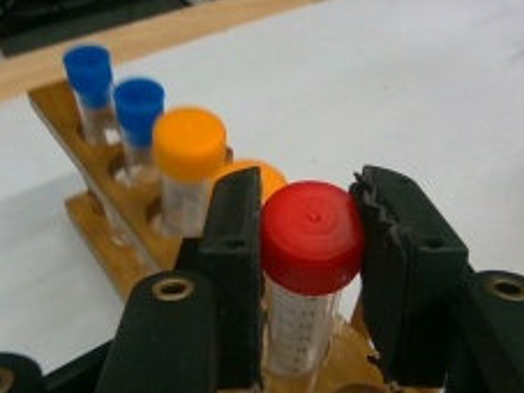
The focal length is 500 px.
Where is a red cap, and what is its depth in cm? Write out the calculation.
Location: (312, 246)
Endpoints: (312, 181), (312, 294)
Size in pixels = 294 - 181 = 113 px
Actual size ~ 2.1 cm
Distance from the camera = focal length * actual size / size in pixels = 500 * 2.1 / 113 = 9.3 cm
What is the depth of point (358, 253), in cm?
8.9
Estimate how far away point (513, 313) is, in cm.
6.4
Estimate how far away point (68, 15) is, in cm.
179.0
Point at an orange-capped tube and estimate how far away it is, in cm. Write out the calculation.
Location: (190, 130)
Endpoints: (160, 172), (215, 172)
Size in pixels = 215 - 160 = 55 px
Actual size ~ 1.6 cm
Distance from the camera = focal length * actual size / size in pixels = 500 * 1.6 / 55 = 14.5 cm
